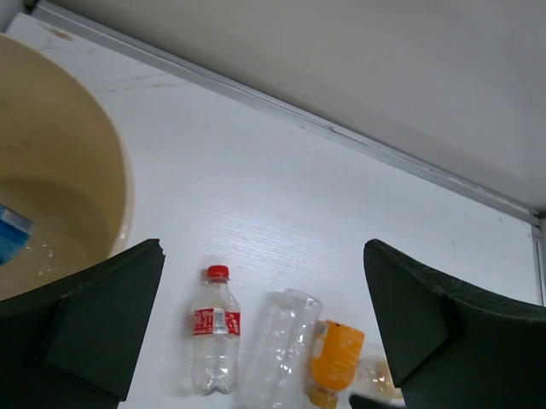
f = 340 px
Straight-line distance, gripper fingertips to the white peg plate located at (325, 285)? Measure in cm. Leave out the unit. No white peg plate in this image
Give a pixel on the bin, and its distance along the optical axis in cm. (119, 170), 24.4 centimeters
